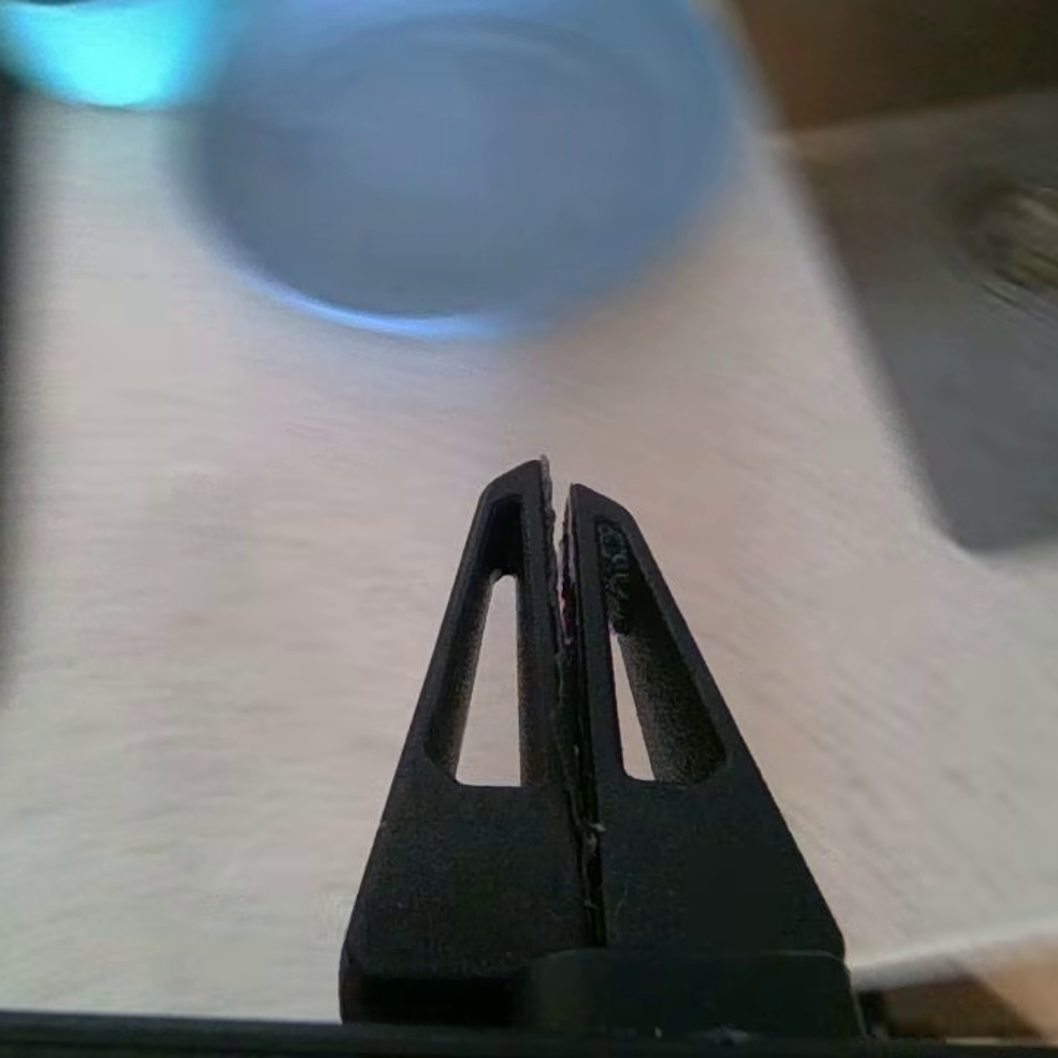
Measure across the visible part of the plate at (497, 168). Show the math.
Actual size ≈ 20.1 cm
Endpoints: (190, 168), (731, 168)
Apparent size = 731 - 190 = 541 px
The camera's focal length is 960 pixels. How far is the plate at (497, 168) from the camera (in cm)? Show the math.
Depth = focal length · actual size / apparent size = 960 · 20.1 / 541 = 35.7 cm
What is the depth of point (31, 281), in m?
0.366
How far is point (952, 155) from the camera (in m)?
0.652
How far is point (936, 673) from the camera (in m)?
0.270
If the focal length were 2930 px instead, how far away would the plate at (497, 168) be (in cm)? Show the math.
Depth = focal length · actual size / apparent size = 2930 · 20.1 / 541 = 108.9 cm
